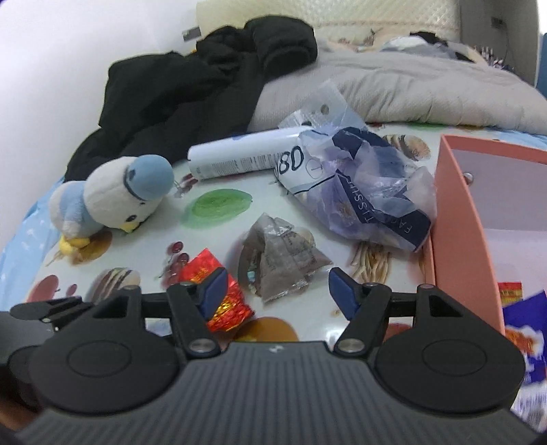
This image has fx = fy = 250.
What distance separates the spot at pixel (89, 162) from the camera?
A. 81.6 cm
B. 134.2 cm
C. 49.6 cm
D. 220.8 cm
C.
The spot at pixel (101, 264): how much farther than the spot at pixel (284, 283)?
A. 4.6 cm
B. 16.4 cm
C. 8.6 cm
C.
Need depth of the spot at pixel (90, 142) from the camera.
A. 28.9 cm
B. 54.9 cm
B.
